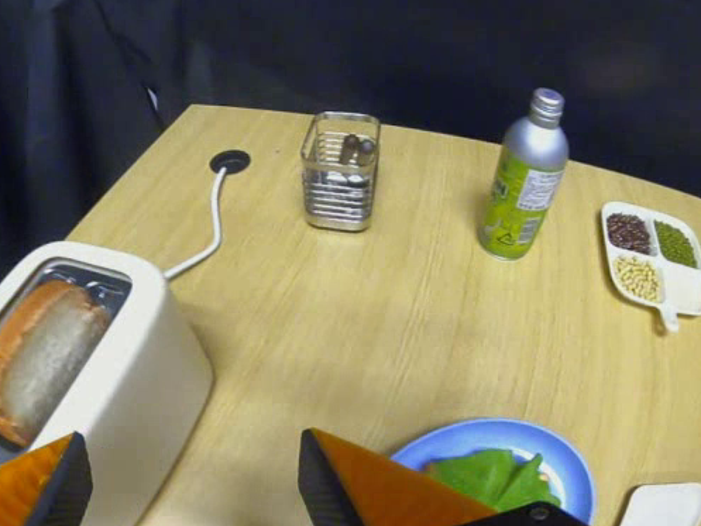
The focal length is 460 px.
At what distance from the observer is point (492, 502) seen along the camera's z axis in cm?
28.5

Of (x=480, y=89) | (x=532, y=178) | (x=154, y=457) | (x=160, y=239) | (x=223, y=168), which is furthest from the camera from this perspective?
(x=480, y=89)

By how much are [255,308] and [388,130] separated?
36.9 cm

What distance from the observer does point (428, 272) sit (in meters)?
0.473

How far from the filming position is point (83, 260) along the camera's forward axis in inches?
10.38

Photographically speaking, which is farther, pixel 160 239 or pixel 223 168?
pixel 223 168

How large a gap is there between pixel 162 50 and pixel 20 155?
0.388 meters

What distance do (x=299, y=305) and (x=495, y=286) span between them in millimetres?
201

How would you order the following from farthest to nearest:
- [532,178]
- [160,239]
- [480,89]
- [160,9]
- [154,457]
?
[160,9] → [480,89] → [160,239] → [532,178] → [154,457]

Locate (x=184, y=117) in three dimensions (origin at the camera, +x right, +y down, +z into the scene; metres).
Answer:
(-0.262, -0.278, 0.693)

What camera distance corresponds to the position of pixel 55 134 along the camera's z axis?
28.70 inches

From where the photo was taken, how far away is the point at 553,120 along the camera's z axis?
36.2 cm

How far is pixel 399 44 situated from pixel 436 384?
564mm

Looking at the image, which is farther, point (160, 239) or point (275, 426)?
point (160, 239)

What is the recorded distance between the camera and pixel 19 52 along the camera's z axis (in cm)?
59.9

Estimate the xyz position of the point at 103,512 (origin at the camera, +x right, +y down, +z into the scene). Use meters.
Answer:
(-0.141, 0.190, 0.226)

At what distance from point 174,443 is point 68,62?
82.1 cm

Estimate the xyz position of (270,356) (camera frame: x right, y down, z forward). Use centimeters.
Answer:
(-7.0, 9.7, 40.8)

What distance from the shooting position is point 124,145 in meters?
0.903

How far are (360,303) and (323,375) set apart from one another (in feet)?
0.295

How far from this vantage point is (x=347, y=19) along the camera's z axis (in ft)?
2.121

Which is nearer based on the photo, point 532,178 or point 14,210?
point 532,178

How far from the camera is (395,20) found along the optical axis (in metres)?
0.618
